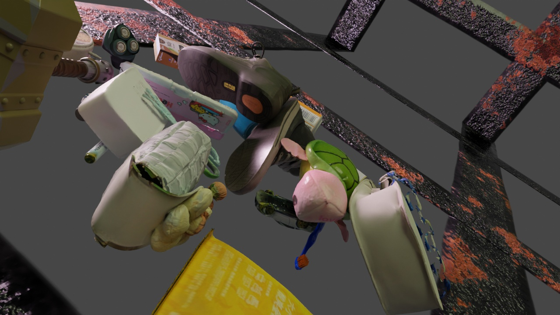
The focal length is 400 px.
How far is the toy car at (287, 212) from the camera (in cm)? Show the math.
Opposite edges: (255, 196), (315, 226)
True size ≈ 10.4 cm
Size in pixels = sqrt((315 - 255)^2 + (226 - 196)^2) = 67 px
Depth = focal length * true size / size in pixels = 400 * 10.4 / 67 = 62.1 cm
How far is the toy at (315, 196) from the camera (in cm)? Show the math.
Opposite edges: (283, 138), (347, 241)
True size ≈ 19.0 cm
Size in pixels = sqrt((347 - 283)^2 + (241 - 138)^2) = 121 px
Depth = focal length * true size / size in pixels = 400 * 19.0 / 121 = 62.8 cm
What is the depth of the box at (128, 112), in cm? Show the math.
Opposite edges: (93, 132), (152, 88)
True size ≈ 10.3 cm
Size in pixels = sqrt((152 - 93)^2 + (132 - 88)^2) = 74 px
Depth = focal length * true size / size in pixels = 400 * 10.3 / 74 = 55.7 cm
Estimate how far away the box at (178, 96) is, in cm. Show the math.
Opposite edges: (120, 71), (231, 127)
True size ≈ 21.7 cm
Size in pixels = sqrt((231 - 120)^2 + (127 - 71)^2) = 124 px
Depth = focal length * true size / size in pixels = 400 * 21.7 / 124 = 70.0 cm
